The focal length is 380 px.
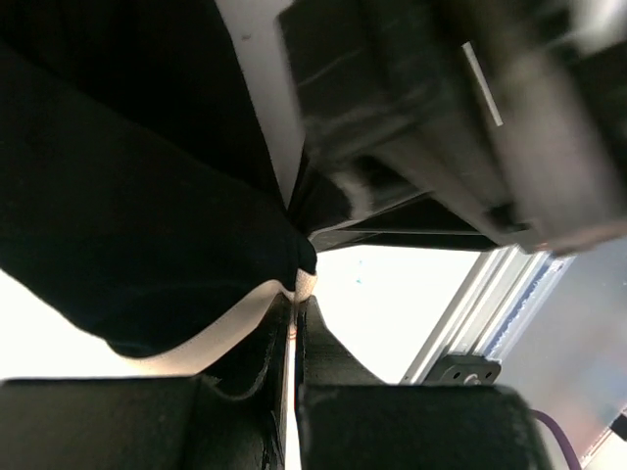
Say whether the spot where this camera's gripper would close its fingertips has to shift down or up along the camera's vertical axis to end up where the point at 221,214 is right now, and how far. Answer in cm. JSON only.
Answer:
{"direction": "up", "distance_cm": 3.2}

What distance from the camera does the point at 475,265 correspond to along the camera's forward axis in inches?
9.29

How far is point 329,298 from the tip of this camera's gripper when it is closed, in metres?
0.05

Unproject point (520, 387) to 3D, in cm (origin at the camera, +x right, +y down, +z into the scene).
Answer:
(18.5, 13.7, 34.8)

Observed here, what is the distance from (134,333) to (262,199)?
0.191ft

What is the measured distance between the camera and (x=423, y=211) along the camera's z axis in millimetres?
112

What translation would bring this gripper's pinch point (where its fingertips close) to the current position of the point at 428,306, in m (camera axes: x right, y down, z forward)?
(0.075, 0.018, 0.086)

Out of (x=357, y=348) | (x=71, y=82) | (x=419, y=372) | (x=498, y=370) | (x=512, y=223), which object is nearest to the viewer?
(x=512, y=223)

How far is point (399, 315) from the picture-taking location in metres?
0.23

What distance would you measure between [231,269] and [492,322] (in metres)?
0.22

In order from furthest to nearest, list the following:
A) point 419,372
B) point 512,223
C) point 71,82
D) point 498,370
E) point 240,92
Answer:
point 498,370
point 419,372
point 240,92
point 71,82
point 512,223

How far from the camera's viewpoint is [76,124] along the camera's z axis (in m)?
0.10

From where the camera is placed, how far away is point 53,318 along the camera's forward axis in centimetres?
13.4

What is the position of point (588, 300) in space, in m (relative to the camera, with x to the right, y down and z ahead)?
(0.230, 0.053, 0.324)

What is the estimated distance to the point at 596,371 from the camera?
1.381ft

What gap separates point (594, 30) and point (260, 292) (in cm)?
11.7

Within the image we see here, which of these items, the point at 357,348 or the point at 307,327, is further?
the point at 357,348

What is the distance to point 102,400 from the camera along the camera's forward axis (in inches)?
1.27

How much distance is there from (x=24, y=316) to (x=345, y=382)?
0.395ft

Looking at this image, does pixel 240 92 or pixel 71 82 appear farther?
pixel 240 92

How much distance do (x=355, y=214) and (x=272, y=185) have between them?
2.52 inches

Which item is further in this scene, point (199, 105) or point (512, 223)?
point (199, 105)

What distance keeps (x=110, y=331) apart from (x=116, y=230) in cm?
3.2

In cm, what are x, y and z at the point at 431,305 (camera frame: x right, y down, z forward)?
(6.9, 4.2, 23.4)

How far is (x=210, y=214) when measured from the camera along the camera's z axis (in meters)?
0.12

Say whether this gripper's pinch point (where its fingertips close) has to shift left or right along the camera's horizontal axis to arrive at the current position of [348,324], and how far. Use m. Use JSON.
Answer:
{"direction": "right", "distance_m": 0.024}

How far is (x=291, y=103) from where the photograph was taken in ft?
0.45
